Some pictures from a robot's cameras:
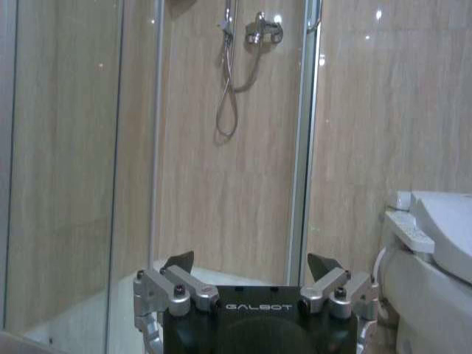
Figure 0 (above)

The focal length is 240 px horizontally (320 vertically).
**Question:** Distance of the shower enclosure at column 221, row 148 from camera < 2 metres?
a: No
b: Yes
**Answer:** b

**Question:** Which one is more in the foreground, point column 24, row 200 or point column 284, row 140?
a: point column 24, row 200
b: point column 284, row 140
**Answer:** a

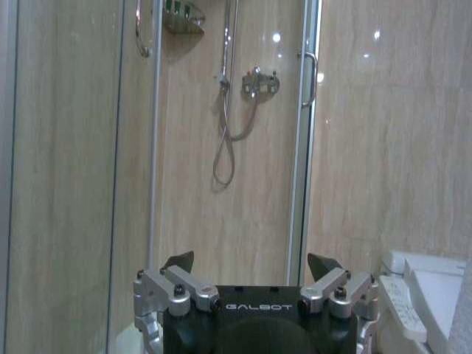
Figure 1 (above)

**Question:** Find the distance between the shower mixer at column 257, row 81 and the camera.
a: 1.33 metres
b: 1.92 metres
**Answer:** a

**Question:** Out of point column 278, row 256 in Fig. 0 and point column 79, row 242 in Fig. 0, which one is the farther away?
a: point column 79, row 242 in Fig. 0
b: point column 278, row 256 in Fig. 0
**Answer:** b

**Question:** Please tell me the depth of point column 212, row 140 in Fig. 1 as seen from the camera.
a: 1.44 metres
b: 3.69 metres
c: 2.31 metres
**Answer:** a

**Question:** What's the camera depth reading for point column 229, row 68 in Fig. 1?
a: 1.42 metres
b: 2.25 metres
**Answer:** a

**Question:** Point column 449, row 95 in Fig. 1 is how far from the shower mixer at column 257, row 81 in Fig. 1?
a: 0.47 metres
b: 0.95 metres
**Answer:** b

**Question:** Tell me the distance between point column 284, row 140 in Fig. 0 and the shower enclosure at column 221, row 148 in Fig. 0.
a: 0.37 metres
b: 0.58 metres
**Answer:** a

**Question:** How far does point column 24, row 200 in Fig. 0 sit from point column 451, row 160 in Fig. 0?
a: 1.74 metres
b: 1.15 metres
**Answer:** a

